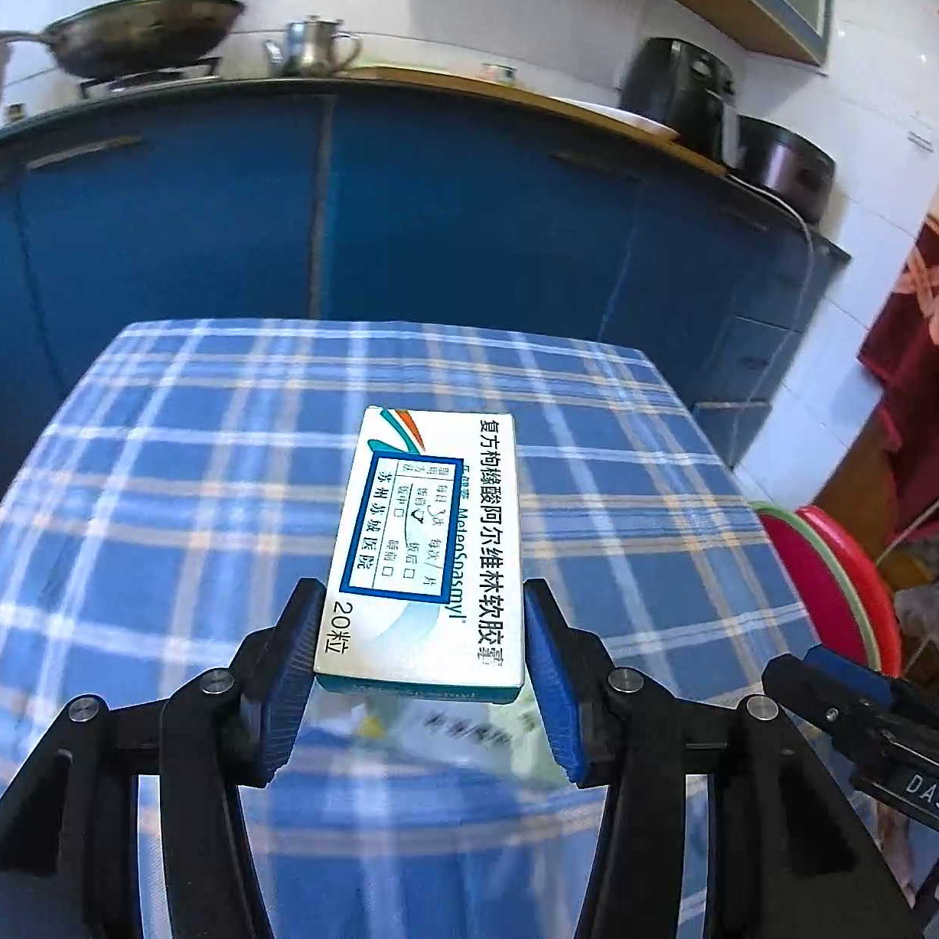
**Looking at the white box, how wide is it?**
It measures about 5 cm.

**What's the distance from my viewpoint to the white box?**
Maybe 11 cm.

